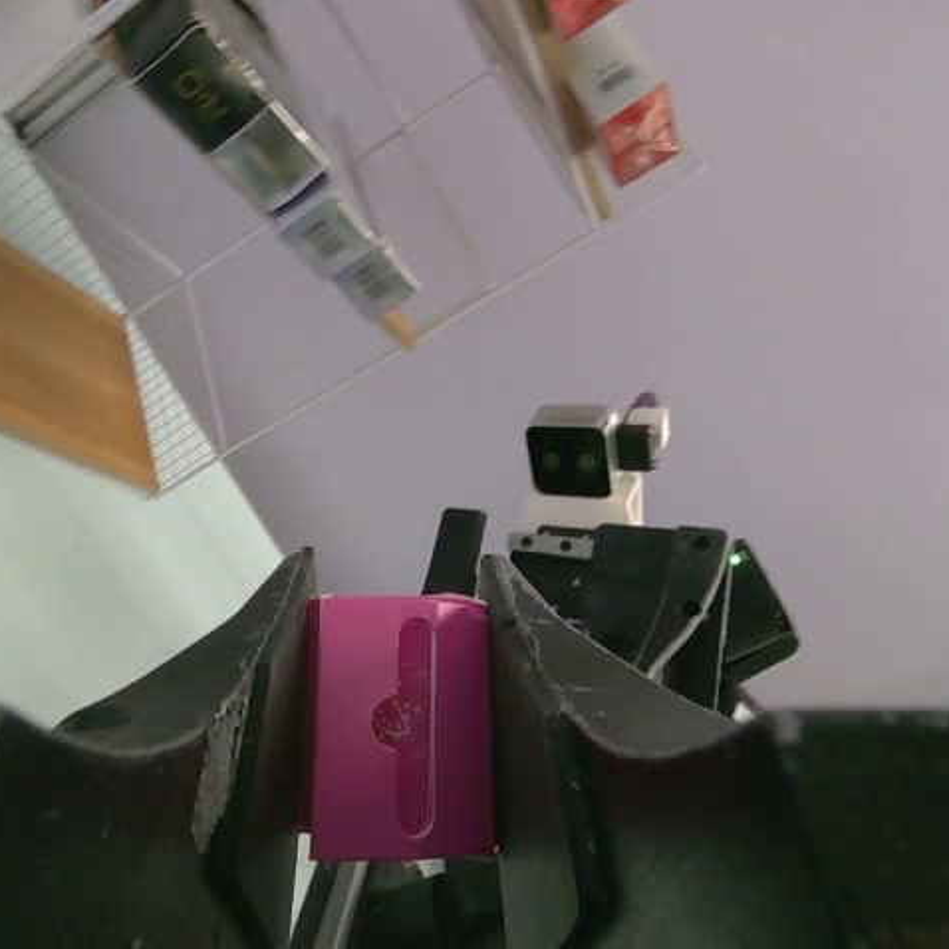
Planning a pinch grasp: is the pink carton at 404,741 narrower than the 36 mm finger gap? Yes.
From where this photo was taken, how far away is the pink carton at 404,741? I'd say 11 cm.
